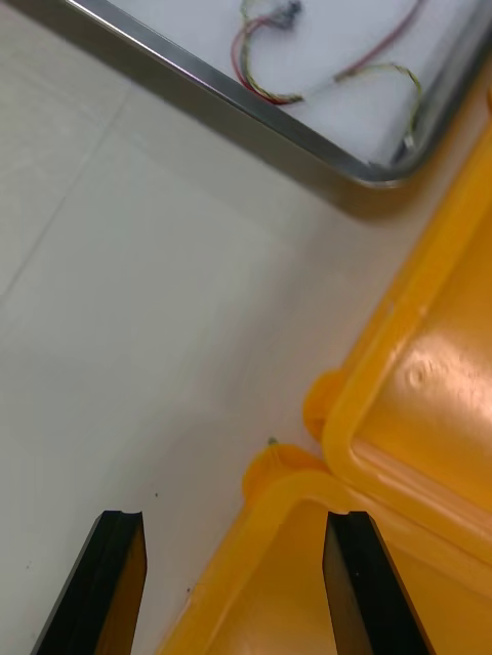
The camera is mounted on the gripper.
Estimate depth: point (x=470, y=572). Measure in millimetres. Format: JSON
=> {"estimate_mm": 209}
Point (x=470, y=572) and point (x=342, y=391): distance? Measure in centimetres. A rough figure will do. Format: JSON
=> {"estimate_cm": 12}
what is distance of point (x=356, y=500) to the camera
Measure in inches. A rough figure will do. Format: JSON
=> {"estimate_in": 8}
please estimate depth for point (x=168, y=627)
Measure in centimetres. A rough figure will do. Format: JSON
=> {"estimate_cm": 25}
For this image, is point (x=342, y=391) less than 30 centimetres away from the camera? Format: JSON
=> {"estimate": true}
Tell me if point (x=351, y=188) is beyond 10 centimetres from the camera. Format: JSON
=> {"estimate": true}
